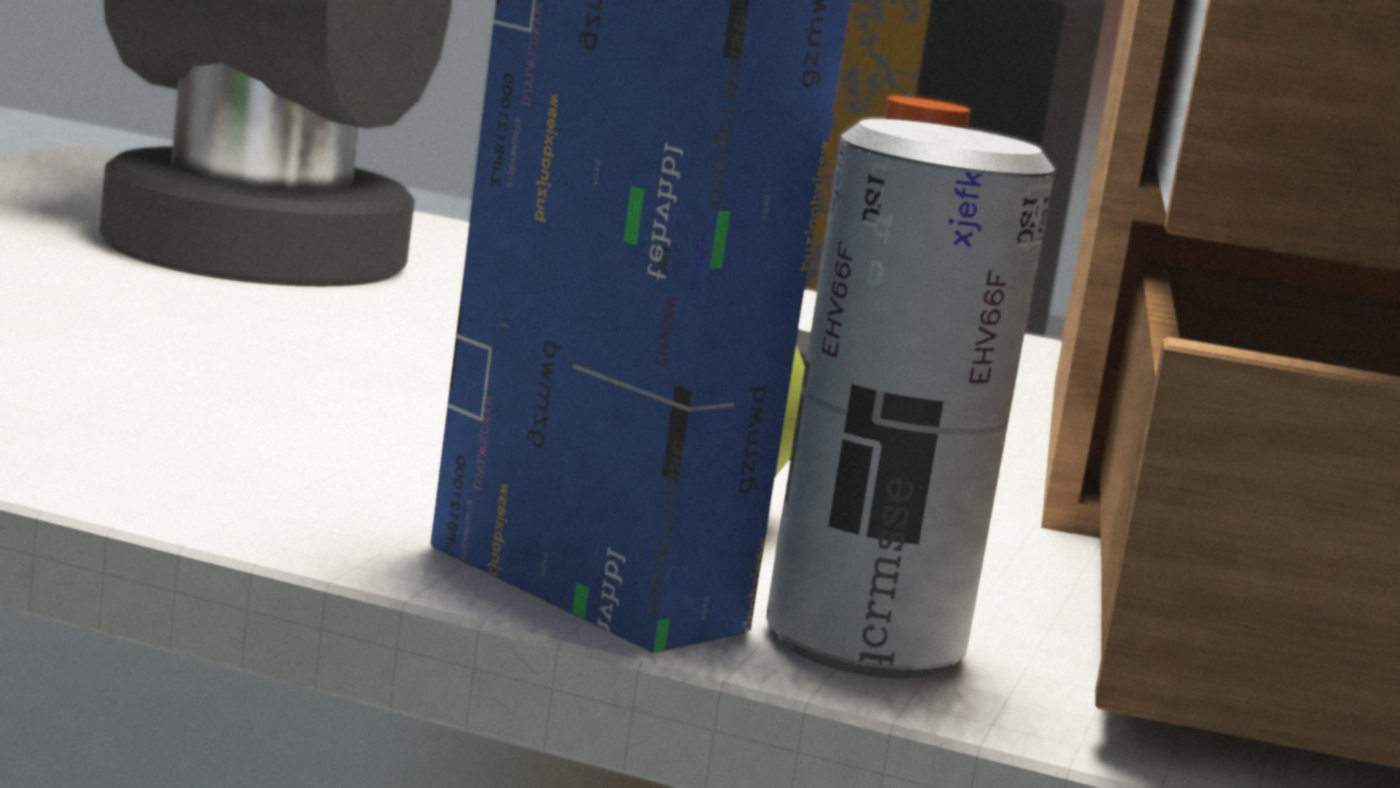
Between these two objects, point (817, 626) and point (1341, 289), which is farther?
point (1341, 289)

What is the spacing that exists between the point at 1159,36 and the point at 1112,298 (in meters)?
0.081

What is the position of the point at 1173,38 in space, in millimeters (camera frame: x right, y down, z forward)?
(168, -126, 811)

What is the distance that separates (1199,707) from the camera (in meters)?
0.534

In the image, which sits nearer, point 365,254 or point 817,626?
point 817,626

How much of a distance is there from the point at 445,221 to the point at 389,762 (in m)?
1.247

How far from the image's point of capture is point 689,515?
22.03 inches

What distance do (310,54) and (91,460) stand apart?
285mm

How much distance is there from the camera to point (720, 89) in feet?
1.754

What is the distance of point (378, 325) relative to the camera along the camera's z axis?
87.4 cm

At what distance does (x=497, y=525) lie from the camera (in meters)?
0.601

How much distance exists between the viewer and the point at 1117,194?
703 millimetres

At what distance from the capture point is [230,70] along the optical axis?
0.918 meters

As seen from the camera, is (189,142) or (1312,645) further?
(189,142)

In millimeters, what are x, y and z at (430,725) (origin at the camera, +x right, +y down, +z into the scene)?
(-280, 344, 2370)

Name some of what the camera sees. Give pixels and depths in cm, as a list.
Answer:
- can [906,395]: 55.0 cm

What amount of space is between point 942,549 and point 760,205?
0.096m

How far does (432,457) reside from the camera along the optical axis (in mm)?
707
